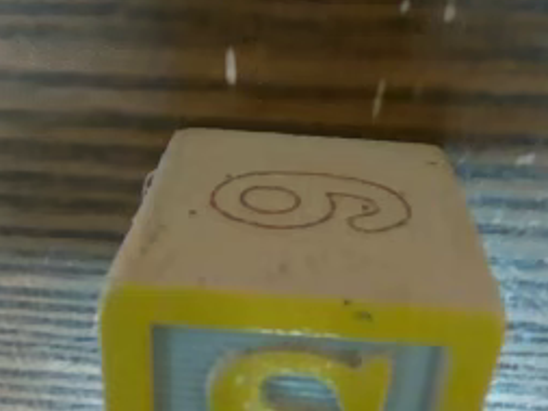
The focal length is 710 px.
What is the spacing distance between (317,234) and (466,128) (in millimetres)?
24

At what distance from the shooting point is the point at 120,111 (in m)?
0.077

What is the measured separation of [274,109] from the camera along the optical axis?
76 millimetres

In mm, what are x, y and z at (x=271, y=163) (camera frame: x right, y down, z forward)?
(0, -4, 72)

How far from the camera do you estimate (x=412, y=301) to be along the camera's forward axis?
0.180 ft

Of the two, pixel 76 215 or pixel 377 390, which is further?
pixel 76 215

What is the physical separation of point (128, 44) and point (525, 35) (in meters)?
0.040

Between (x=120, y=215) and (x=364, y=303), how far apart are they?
38 millimetres

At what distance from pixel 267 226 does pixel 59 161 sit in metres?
0.030

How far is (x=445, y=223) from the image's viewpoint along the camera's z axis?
0.211ft

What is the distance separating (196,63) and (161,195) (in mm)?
16

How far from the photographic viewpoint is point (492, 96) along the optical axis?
7.4cm

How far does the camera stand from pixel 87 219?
0.274 feet

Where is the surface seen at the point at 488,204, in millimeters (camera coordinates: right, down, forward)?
(24, 0, 79)

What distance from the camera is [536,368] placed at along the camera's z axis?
3.53 inches

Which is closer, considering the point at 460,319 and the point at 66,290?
the point at 460,319

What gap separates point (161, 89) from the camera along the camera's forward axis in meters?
0.076

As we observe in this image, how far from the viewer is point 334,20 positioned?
7.1cm

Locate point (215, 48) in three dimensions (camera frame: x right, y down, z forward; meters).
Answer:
(-0.006, -0.016, 0.073)
